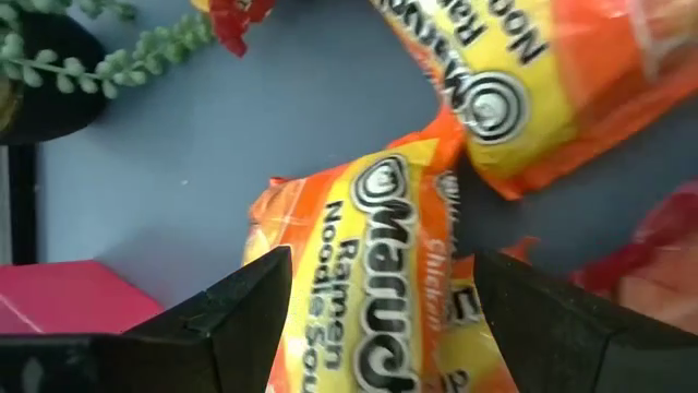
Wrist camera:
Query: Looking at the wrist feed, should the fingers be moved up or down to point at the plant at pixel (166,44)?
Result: up
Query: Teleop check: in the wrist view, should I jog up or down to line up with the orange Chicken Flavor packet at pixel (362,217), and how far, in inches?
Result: up: 0.5 inches
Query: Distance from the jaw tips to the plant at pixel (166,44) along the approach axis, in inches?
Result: 5.0 inches
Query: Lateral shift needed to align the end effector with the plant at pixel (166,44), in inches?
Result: left: 4.7 inches
